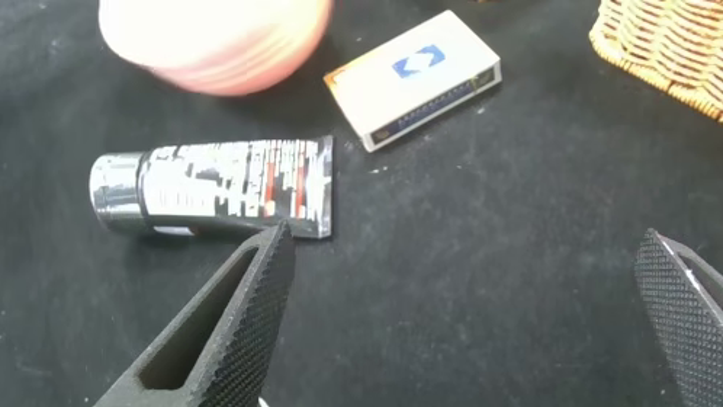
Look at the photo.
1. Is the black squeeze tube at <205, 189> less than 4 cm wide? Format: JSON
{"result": false}
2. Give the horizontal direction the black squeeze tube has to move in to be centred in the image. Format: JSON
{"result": "right"}
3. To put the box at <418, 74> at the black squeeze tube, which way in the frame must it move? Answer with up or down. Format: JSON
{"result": "down"}
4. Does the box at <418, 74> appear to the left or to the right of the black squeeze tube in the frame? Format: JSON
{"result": "right"}
